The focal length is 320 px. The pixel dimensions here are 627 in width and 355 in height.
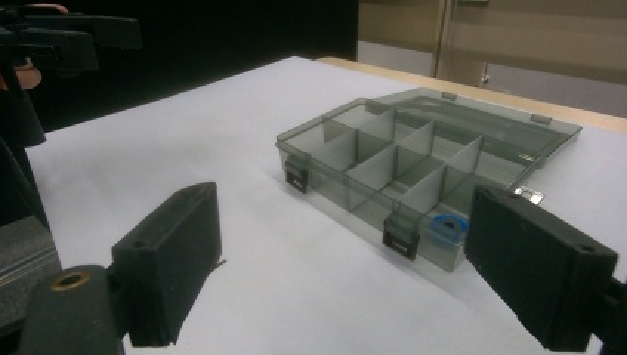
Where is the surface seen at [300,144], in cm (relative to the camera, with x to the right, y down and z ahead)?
(-1.3, -3.5, 33.8)

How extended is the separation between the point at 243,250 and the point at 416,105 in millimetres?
305

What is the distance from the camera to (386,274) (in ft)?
0.738

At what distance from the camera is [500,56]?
1.601 metres

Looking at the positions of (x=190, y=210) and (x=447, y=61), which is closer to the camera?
(x=190, y=210)

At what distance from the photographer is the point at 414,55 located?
2099mm

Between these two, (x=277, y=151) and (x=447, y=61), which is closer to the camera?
(x=277, y=151)

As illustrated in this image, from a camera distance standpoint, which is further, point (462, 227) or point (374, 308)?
point (462, 227)

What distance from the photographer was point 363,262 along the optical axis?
235 mm

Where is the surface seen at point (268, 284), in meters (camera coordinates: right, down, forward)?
(-0.031, 0.075, 0.226)

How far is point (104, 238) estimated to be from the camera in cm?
27.8

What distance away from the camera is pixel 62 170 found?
0.373m

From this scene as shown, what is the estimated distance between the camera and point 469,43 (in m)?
1.687

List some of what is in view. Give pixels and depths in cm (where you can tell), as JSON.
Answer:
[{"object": "blue ring", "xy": [447, 224]}, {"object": "box", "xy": [413, 161], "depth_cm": 28.0}]

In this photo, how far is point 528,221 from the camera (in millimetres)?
73

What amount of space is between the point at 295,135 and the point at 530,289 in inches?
10.71

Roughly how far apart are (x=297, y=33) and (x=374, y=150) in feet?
2.975

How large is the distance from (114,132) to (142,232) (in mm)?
454
